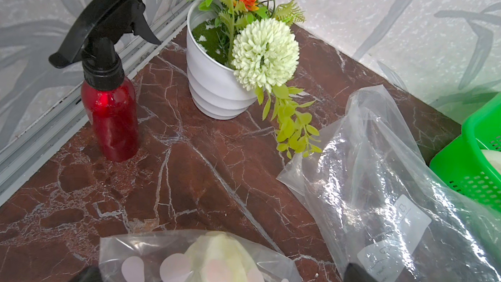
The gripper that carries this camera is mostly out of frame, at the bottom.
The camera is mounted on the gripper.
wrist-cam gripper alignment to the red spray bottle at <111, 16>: 8cm left, then 8cm up
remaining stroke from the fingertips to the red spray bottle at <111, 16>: 13cm
